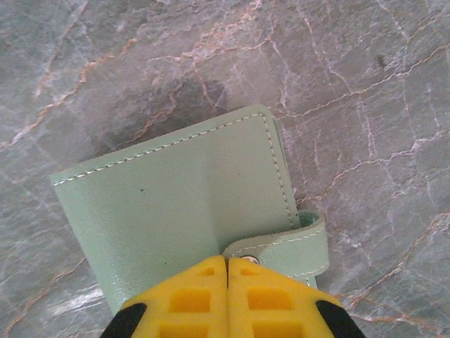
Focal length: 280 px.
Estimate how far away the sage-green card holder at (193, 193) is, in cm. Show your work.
True size ≈ 7.5 cm
Opposite edges: (88, 261), (292, 191)
Size in the image = √((292 - 88)² + (261 - 191)²) = 216 px
Depth = focal length × true size / size in the image = 280 × 7.5 / 216 = 9.7 cm
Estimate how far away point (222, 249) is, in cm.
10.0
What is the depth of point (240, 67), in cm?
10.0
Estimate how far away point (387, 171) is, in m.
0.12
